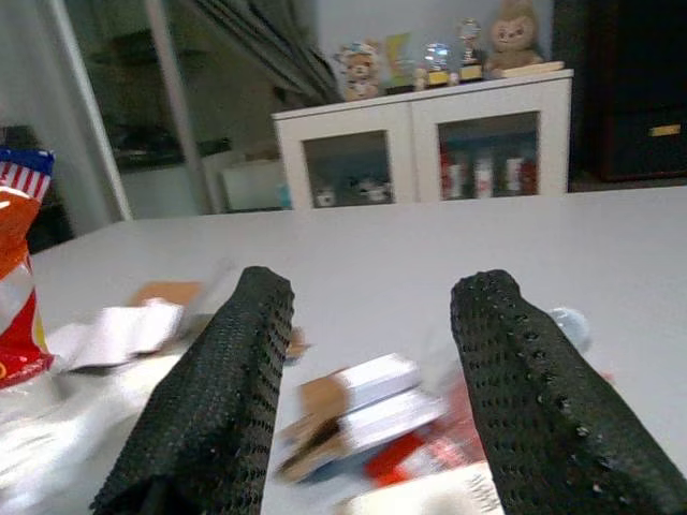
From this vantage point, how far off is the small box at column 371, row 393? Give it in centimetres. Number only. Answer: 25.9
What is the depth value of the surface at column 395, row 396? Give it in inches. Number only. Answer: 10.3
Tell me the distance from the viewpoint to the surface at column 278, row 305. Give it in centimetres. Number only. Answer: 8.9
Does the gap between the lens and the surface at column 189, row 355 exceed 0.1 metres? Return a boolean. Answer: false
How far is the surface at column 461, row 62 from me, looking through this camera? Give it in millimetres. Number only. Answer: 1220
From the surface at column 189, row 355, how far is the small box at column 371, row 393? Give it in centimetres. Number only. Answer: 20.8
